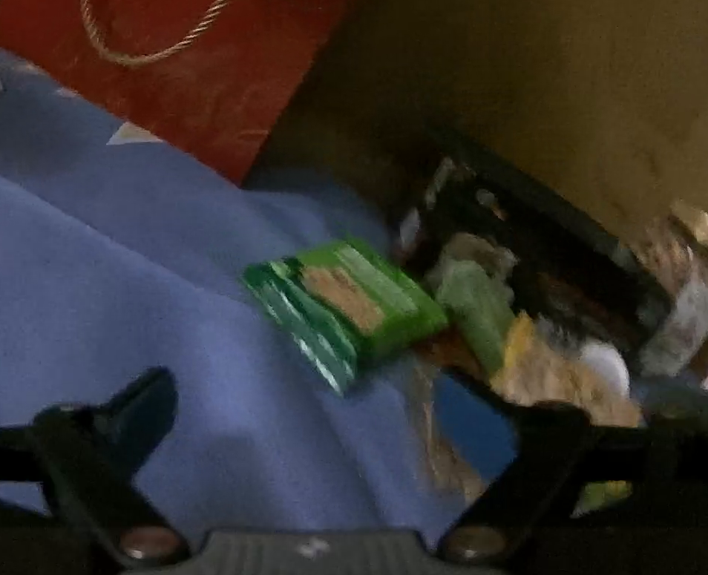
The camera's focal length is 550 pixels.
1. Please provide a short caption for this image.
Gripper approaching a packet on blue fabric
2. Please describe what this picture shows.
A green packet lies on blue fabric in front of a gripper, with a red bag and a cluttered pile of items nearby.
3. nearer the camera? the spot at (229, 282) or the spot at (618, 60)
Checking the spot at (229, 282) against the spot at (618, 60), the one with less depth is the spot at (229, 282).
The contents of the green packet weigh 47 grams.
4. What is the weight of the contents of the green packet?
The contents of the green packet weigh 47 grams.
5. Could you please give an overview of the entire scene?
The jaws of a dark gripper extend into the foreground above a blue cloth on which a shiny green packet rests. A red bag with a rope handle stands at the upper left, while a dark container and an assortment of jumbled items occupy the right side. The image is somewhat blurred and dimly lit.
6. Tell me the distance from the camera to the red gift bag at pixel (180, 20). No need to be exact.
The distance from the camera to the red gift bag at pixel (180, 20) comes out to 0.27 m.
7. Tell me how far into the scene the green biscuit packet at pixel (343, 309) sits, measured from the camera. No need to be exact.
Measured from the camera, the green biscuit packet at pixel (343, 309) is 0.23 m away.
